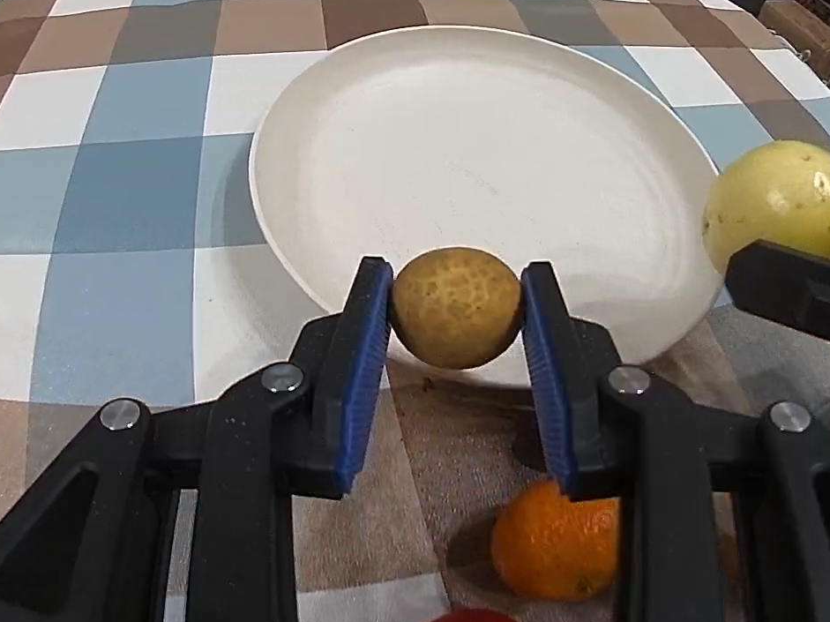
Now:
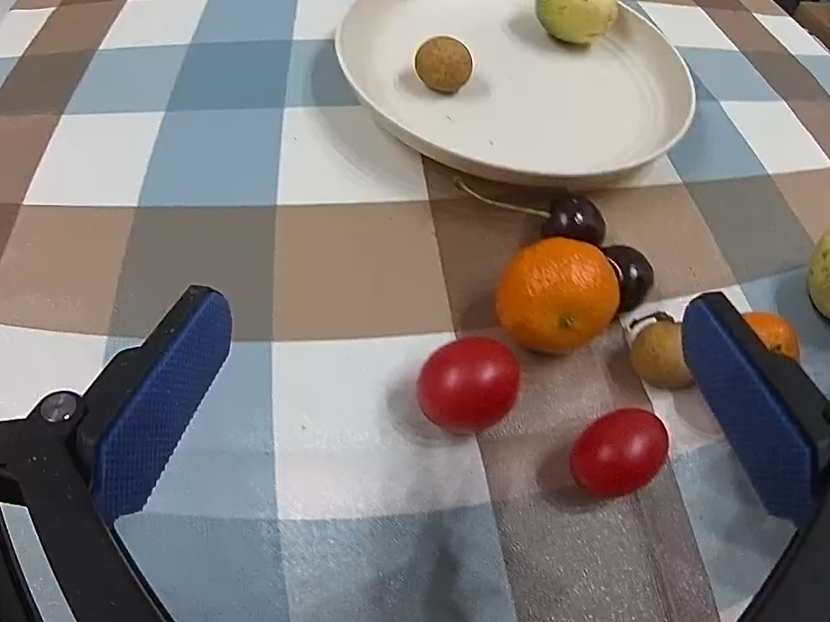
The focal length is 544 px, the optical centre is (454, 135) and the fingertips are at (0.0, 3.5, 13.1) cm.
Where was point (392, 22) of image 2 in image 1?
[325, 120]
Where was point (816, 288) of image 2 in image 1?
out of view
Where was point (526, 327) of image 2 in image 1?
[527, 598]
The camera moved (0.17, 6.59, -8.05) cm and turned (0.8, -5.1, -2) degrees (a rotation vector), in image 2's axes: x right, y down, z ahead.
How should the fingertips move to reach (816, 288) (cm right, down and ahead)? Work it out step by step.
Same point in image 1: out of view, so can't triangulate
Estimated depth ~ 23.1 cm
Right of the camera ~ 19.0 cm
Down from the camera ~ 8.0 cm
From the fingertips = (right, down, depth) - fingertips = (19.0, 8.0, 23.1) - (0.0, 3.5, 13.1) = (19.0, 4.5, 10.0) cm
If I closed now, would that point be between the fingertips? no
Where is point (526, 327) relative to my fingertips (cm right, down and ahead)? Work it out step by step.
Same point in image 1: (527, 598)
Lens distortion: too large to triangulate
Estimated depth ~ 19.6 cm
Right of the camera ~ 2.7 cm
Down from the camera ~ 7.3 cm
From the fingertips = (right, down, depth) - fingertips = (2.7, 7.3, 19.6) - (0.0, 3.5, 13.1) = (2.7, 3.8, 6.5) cm
If I closed now, would that point be between the fingertips? no
